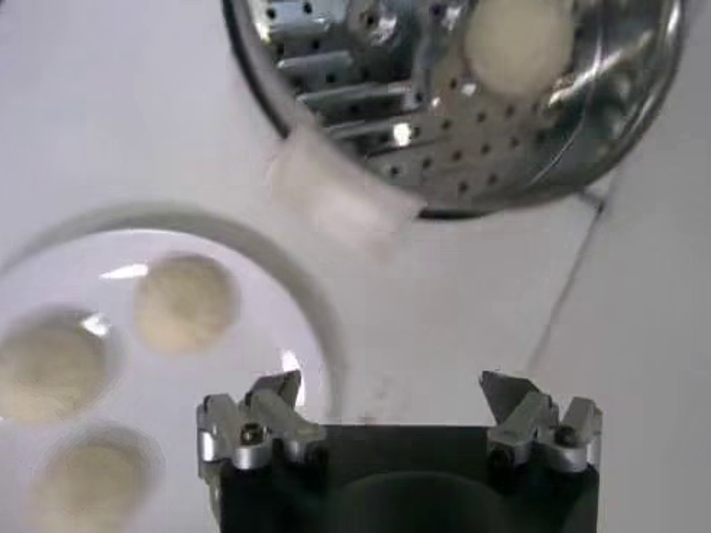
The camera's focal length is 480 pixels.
Which is at a greater distance from the camera, the spot at pixel (300, 109) or the spot at pixel (248, 343)? -> the spot at pixel (248, 343)
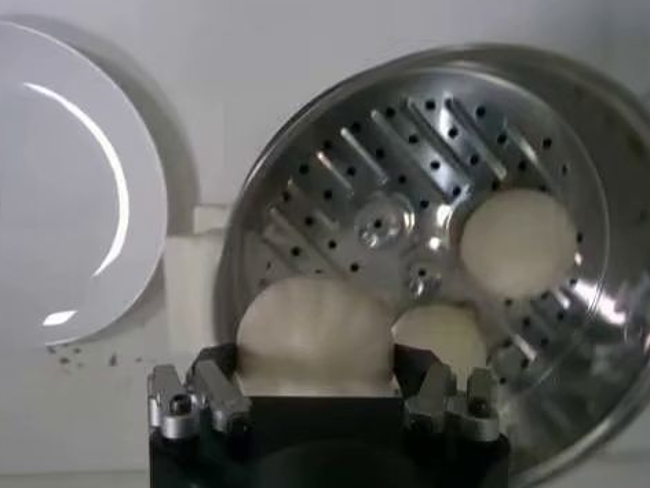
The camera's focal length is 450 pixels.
Which is at a greater distance from the camera, the spot at pixel (540, 381) or the spot at pixel (109, 237)? -> the spot at pixel (109, 237)
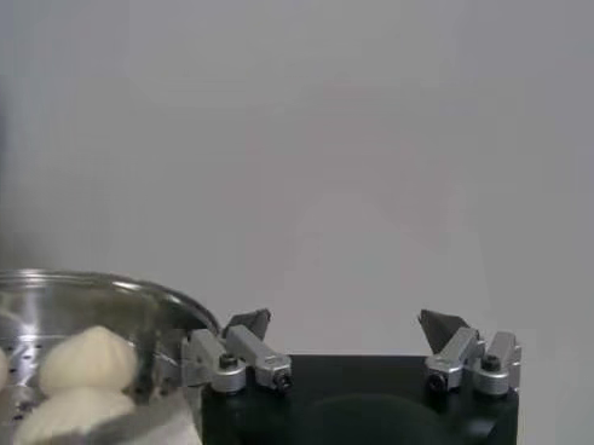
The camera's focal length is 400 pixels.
Which is at a greater distance from the camera, the spot at pixel (84, 65) or the spot at pixel (326, 52)? -> the spot at pixel (84, 65)
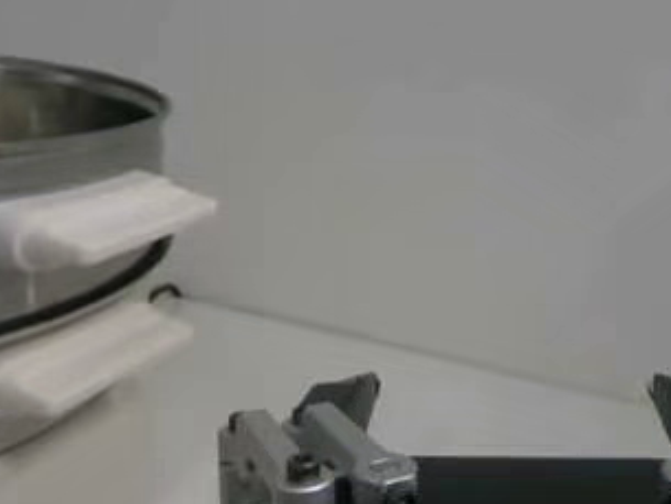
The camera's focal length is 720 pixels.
Which is at a greater distance from the camera, the spot at pixel (317, 278) or the spot at pixel (645, 210)? -> the spot at pixel (317, 278)
